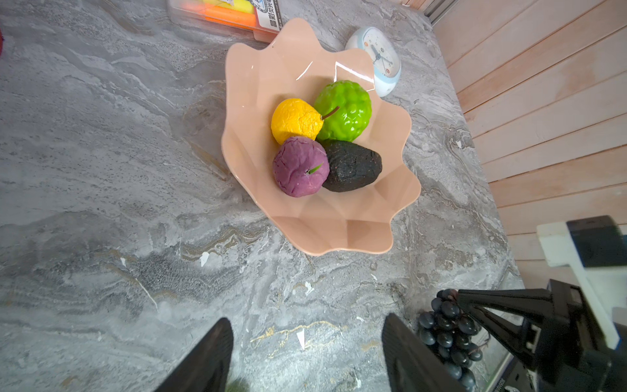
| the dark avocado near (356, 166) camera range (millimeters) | 250 |
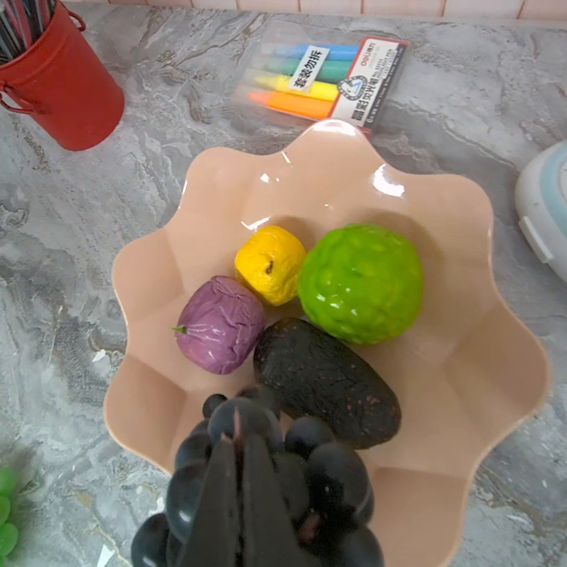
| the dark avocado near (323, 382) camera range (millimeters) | 219 |
